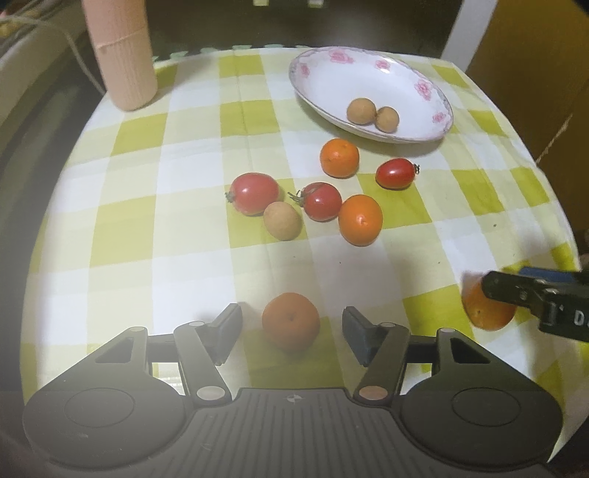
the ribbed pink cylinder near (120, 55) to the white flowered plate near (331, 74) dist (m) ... 0.236
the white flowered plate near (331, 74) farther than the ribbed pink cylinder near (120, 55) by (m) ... 0.107
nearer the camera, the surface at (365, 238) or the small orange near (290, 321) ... small orange near (290, 321)
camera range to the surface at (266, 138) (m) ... 0.235
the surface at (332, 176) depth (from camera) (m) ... 0.222
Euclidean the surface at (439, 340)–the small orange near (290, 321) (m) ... 0.081
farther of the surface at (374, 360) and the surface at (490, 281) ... surface at (490, 281)
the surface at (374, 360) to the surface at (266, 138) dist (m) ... 0.214
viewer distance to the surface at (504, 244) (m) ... 0.213
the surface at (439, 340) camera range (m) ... 0.084
